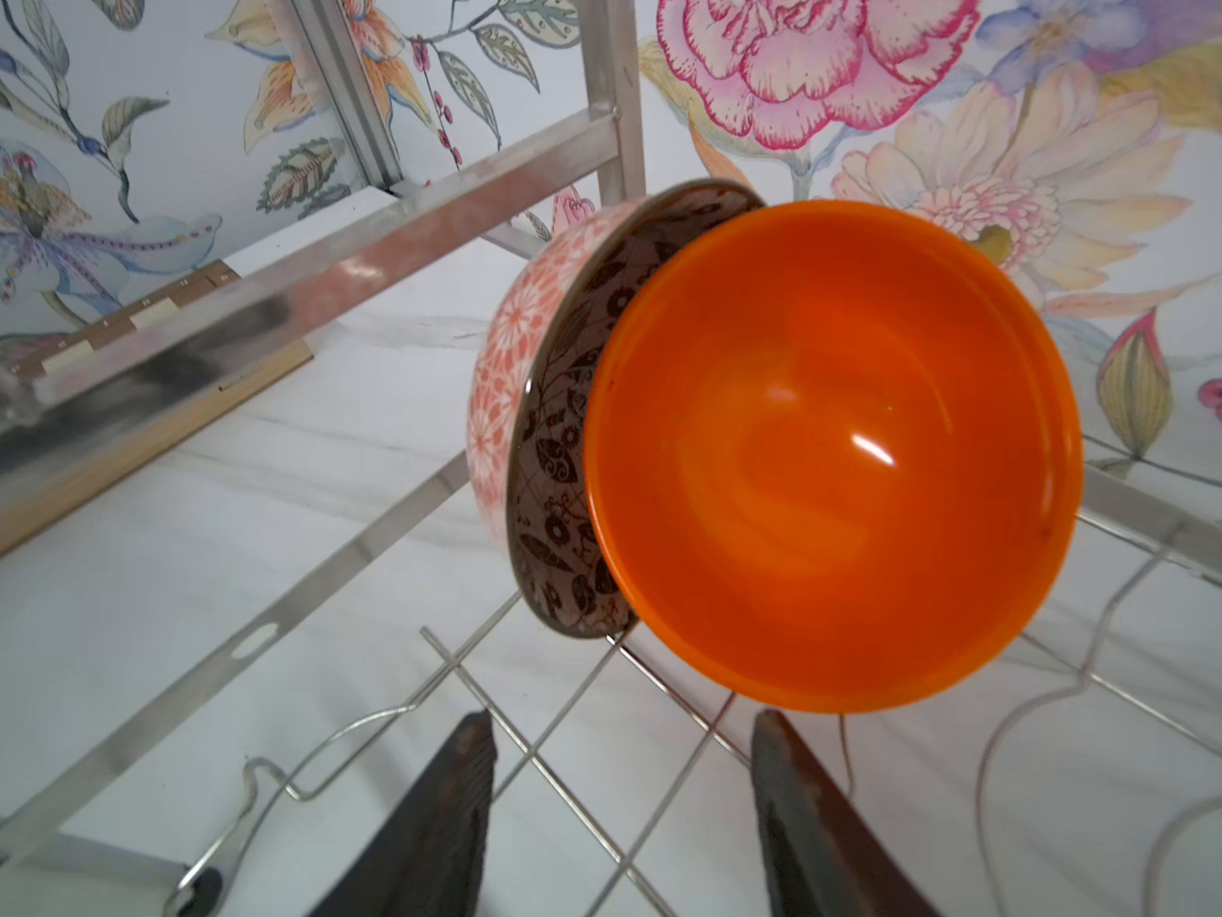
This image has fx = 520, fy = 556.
Width across the glossy orange bowl @ (834, 429), please. Answer in mm.
Answer:
111 millimetres.
For this image, determine the depth of the floral bowl @ (575, 286). Answer in mm.
Answer:
94 millimetres.
